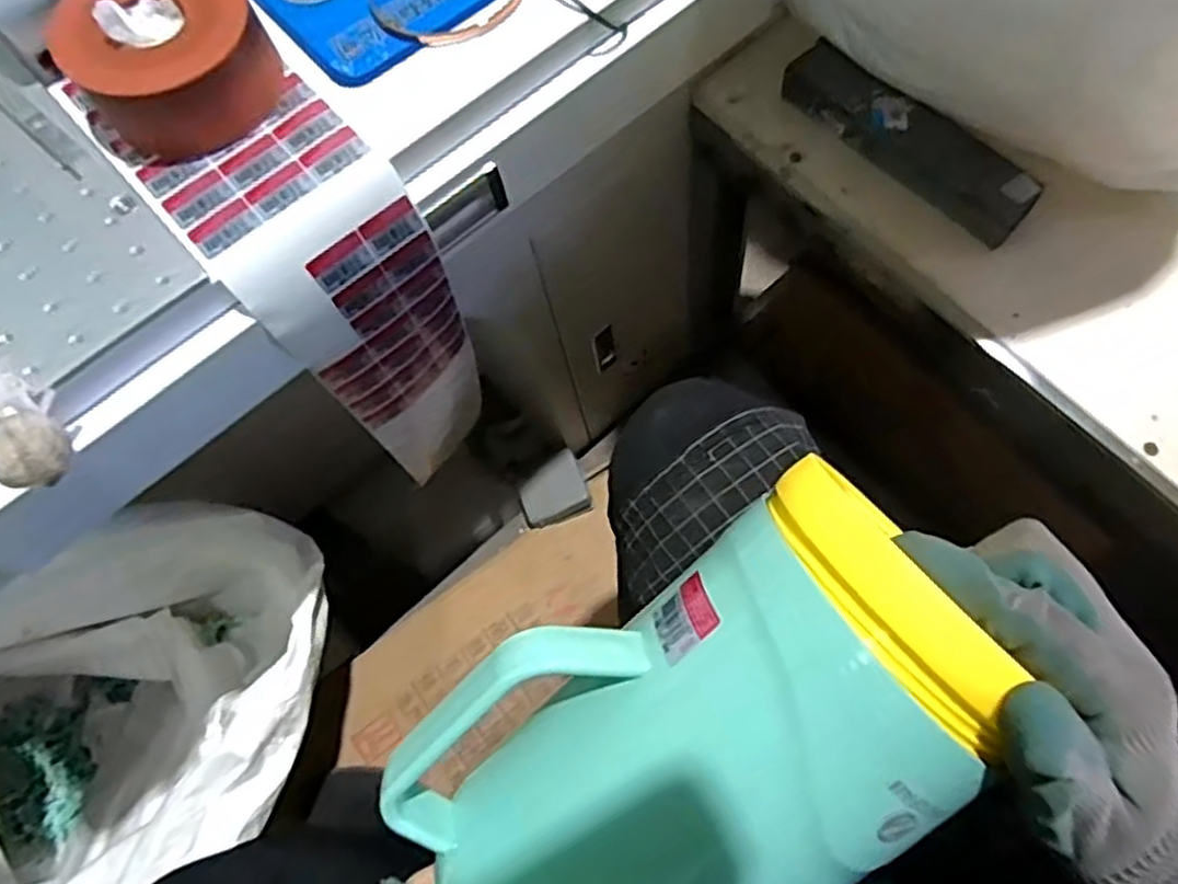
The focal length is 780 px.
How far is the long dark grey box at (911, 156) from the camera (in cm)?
56.5
